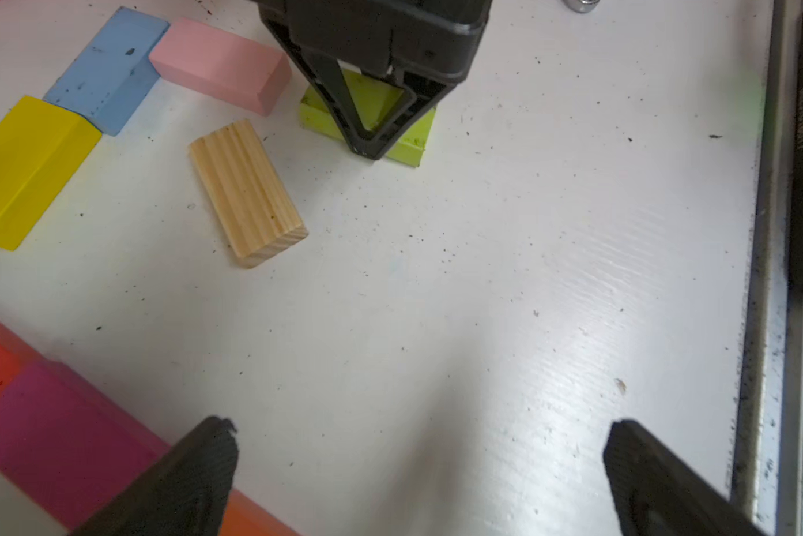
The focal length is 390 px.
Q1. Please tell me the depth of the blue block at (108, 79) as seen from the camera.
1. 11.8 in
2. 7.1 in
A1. 2

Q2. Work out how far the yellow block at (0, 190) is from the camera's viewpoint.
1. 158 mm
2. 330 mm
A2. 1

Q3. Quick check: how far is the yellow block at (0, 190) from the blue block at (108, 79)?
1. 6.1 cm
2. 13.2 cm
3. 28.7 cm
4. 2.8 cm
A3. 1

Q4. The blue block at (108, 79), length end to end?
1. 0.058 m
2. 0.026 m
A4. 1

